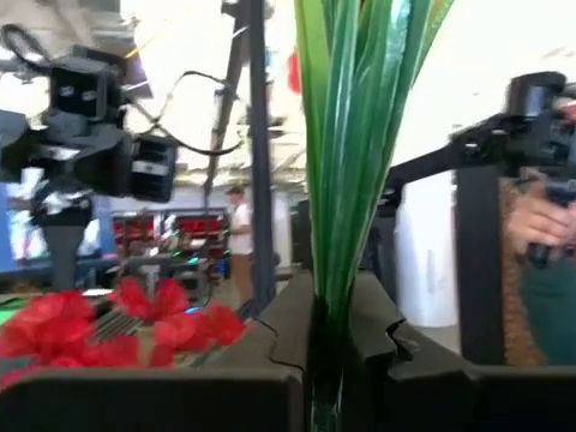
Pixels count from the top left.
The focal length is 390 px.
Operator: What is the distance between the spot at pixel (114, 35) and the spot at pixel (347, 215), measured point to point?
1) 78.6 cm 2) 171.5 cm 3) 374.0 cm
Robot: 3
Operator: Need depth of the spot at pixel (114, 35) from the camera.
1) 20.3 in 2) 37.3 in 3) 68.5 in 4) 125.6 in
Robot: 4
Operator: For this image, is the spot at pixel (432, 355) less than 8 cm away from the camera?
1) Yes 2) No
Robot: 1
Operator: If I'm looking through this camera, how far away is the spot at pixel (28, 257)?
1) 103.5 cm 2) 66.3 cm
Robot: 1
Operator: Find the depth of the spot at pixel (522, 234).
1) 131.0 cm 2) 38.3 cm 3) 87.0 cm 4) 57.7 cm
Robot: 4
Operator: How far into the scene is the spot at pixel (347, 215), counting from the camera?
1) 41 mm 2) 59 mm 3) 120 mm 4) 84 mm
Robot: 4
